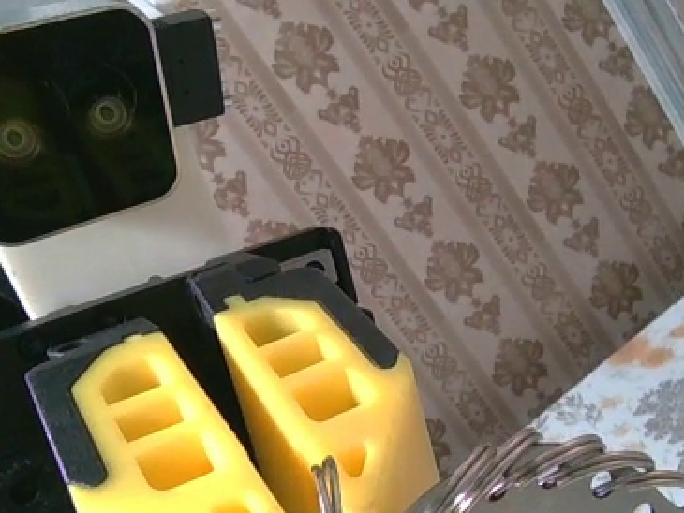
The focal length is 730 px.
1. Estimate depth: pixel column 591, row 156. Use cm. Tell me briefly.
81.1 centimeters, roughly.
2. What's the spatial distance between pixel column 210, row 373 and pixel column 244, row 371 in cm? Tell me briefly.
approx 3.4 centimeters
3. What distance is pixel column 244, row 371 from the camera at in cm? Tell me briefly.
That's 13.2 centimeters.
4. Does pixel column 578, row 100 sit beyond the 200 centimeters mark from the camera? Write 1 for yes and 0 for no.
0
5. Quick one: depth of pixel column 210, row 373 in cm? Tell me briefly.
16.4 centimeters.
